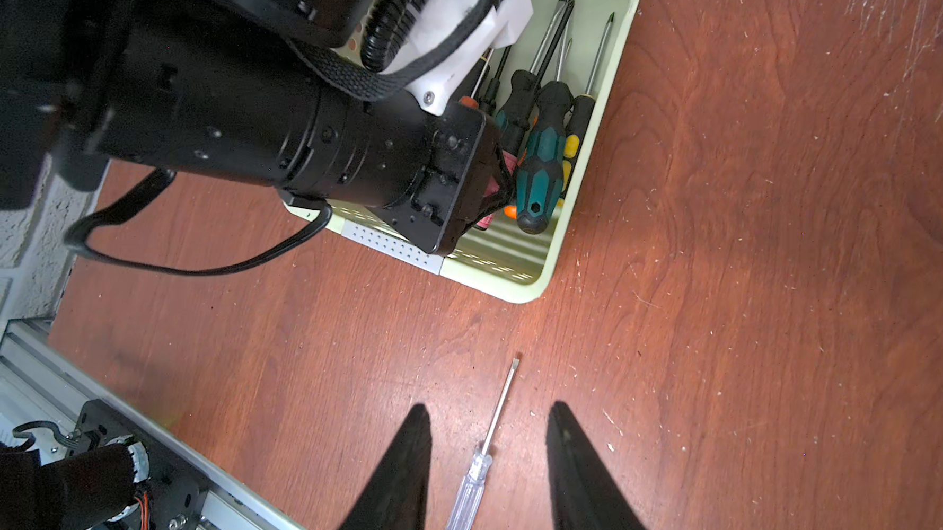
**Question:** The screwdriver at [472, 488] — left of the gripper or not?
**Answer:** yes

**Question:** the depth at the screwdriver at [472, 488]? Answer in cm.
**Answer:** Estimated at 27.1 centimeters.

